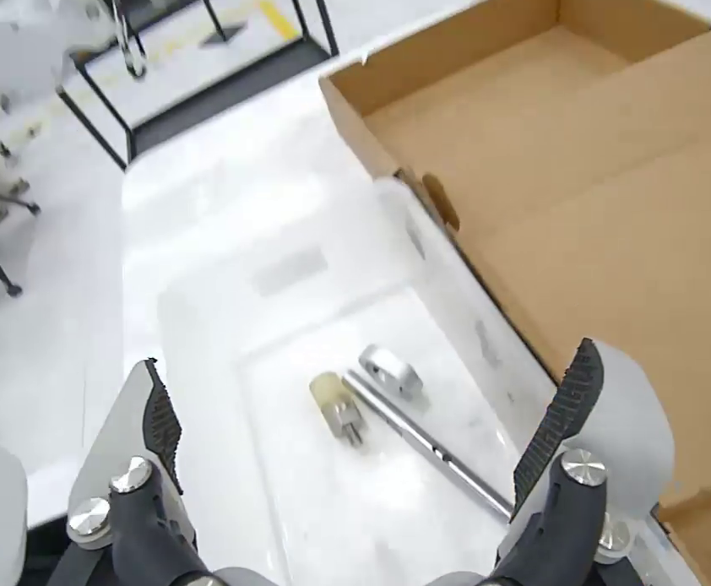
What depth does the camera see pixel [352, 350] at?
Roughly 33.6 cm.
Does pixel [654, 199] lie beyond 13 cm of the camera?
yep
Is pixel [562, 241] set back farther from the camera than pixel [60, 251]?
nope
Estimate the distance from the camera to pixel [530, 217].
31.1 cm.
Tell me the distance from the camera to pixel [94, 274].
Close to 172.4 cm.
depth from camera for pixel [614, 6]
I'd say 44.0 cm.
